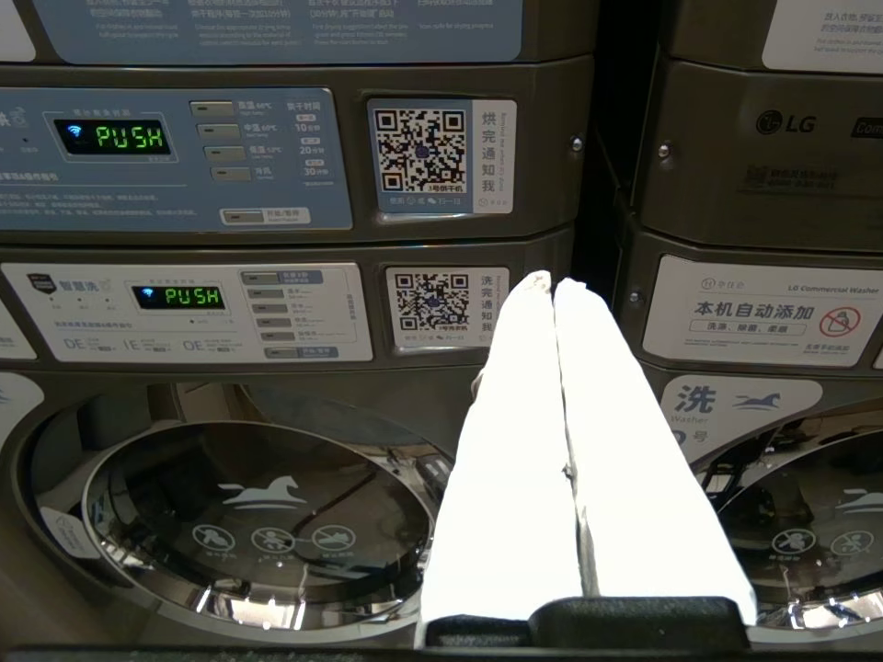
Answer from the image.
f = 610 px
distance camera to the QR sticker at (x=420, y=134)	0.412 m
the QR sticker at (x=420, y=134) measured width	0.062 m
